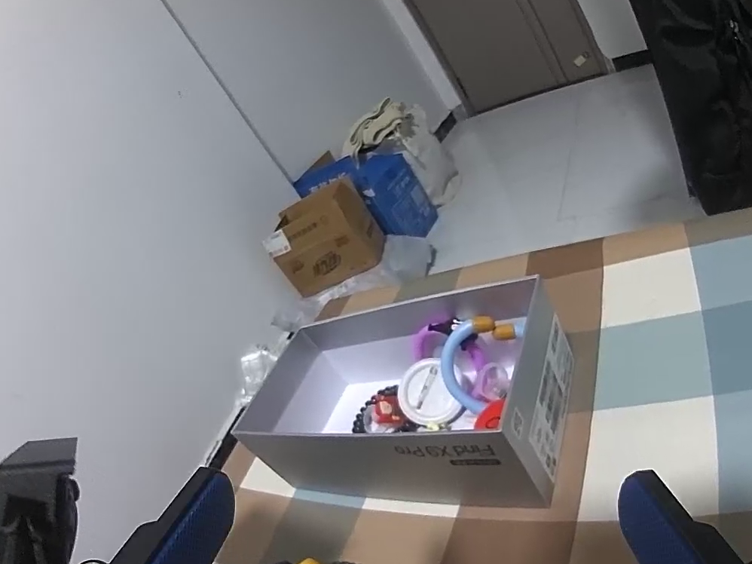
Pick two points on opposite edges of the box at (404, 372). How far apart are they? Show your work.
True size: about 11.5 cm
Edges: (397, 499), (408, 301)
Size in the image = sqrt((408 - 397)^2 + (499 - 301)^2) = 198 px
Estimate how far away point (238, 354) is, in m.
1.182
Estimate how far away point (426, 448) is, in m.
0.193
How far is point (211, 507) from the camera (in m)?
0.087
